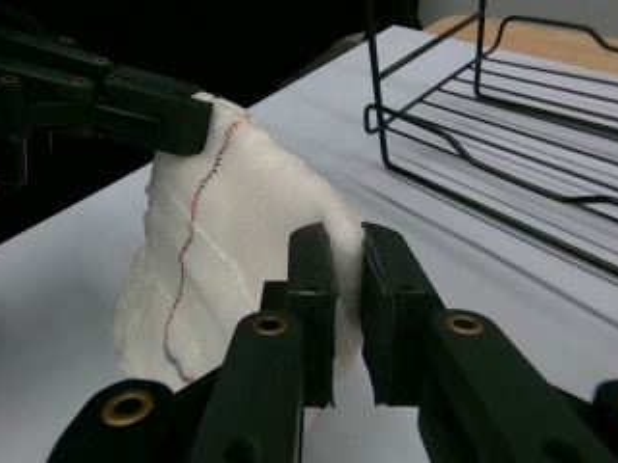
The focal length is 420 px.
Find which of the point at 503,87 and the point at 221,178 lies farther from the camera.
point at 503,87
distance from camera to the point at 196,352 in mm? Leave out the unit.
173
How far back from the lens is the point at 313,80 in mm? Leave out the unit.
402
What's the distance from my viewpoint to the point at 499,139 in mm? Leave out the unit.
287
